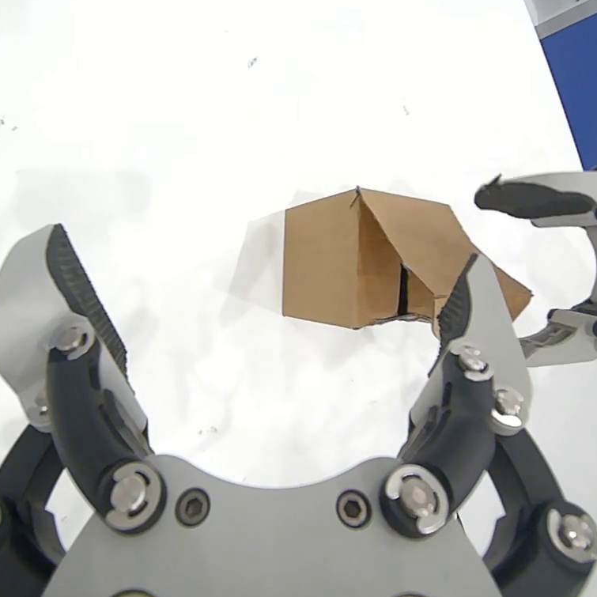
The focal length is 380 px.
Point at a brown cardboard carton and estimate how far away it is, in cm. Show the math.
Position in the image: (368, 256)
Opposite edges: (378, 323), (383, 192)
Size in the image = √((383 − 378)² + (323 − 192)²) = 131 px
True size ≈ 7.4 cm
Depth = focal length × true size ÷ size in the image = 380 × 7.4 ÷ 131 = 21.5 cm
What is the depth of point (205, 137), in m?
0.260
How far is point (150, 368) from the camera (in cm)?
23.3
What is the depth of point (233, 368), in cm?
25.9
